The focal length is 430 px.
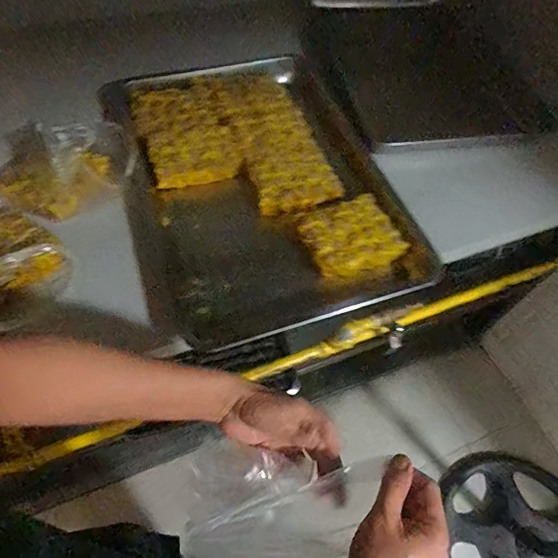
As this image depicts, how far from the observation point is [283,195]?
2.279 ft

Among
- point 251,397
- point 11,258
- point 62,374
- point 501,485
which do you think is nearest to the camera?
point 62,374

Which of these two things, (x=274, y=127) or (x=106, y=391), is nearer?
(x=106, y=391)

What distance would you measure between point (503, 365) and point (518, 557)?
0.538 metres

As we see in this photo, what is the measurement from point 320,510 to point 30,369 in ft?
0.909

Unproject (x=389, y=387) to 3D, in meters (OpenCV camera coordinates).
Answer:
(0.361, 0.353, 1.385)

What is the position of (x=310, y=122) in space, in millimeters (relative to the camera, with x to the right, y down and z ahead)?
(58, -292, 794)

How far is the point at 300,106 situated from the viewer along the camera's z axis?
2.683ft

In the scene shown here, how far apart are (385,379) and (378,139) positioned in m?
0.861

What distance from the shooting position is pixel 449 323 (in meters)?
1.399

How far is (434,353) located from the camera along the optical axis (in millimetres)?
1414

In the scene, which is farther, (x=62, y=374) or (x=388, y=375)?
(x=388, y=375)

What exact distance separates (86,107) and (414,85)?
0.606 meters

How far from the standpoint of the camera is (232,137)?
0.751 m

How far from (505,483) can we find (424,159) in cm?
103.9

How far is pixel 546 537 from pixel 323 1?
4.904ft

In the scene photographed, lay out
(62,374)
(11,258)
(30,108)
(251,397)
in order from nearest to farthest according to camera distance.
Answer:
(62,374) → (251,397) → (11,258) → (30,108)

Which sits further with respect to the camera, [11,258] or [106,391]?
[11,258]

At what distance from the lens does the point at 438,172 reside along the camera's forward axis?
2.736ft

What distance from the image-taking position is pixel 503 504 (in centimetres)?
124.0

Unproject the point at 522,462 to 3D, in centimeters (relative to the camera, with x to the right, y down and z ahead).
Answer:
(74.4, 56.0, 129.7)

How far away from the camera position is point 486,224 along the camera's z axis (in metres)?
0.866

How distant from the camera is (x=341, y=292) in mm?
668
